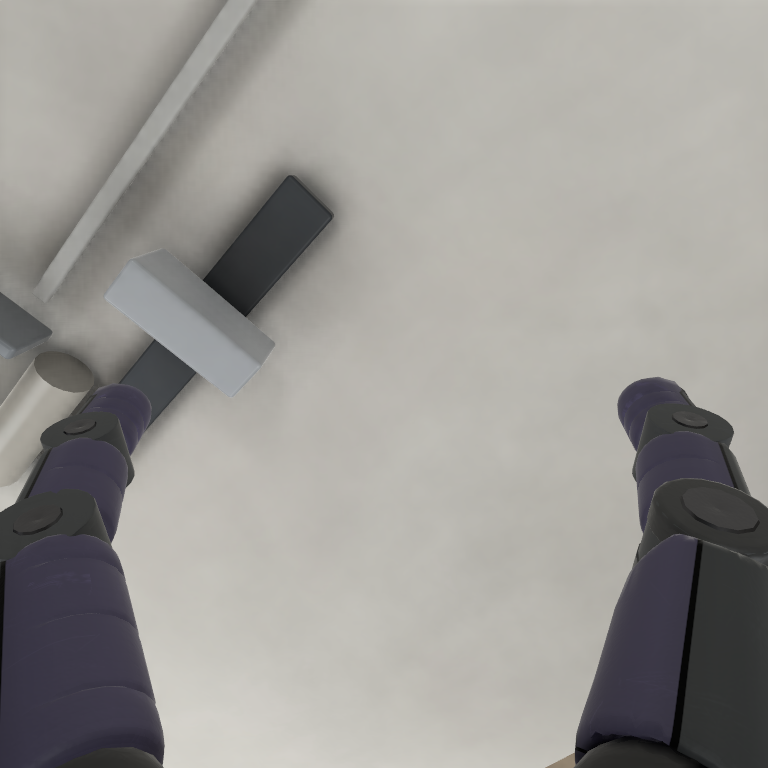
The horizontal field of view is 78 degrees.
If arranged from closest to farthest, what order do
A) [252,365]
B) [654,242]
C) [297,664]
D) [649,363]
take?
[252,365], [654,242], [649,363], [297,664]

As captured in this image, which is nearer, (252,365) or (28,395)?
(252,365)

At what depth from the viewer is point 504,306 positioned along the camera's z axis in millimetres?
239

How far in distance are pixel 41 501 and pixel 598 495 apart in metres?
0.278

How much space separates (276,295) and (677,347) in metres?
0.207

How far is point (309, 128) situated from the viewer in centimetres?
20.8

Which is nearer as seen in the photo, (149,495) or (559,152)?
(559,152)

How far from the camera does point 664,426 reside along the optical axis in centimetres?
10.7

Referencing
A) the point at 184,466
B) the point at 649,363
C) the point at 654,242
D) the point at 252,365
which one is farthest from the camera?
the point at 184,466

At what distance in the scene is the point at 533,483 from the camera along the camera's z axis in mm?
282

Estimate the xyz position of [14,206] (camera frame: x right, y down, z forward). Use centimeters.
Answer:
(-17.3, -8.3, 22.3)

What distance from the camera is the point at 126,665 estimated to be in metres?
0.062

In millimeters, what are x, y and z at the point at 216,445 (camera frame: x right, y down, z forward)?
(-96, 35, 274)

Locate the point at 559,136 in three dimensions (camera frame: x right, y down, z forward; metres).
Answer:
(0.077, -0.108, 0.208)

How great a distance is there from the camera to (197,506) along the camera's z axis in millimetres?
292

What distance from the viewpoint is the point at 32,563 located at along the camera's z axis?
0.239ft

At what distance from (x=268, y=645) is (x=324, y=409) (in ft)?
0.644

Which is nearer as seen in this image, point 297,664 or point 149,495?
point 149,495

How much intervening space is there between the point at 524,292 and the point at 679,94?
0.101 metres

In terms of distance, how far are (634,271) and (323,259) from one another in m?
0.151

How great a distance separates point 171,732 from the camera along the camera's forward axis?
15.14 inches

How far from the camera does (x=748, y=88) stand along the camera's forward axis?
7.87 inches

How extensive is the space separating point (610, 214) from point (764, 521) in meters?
0.180
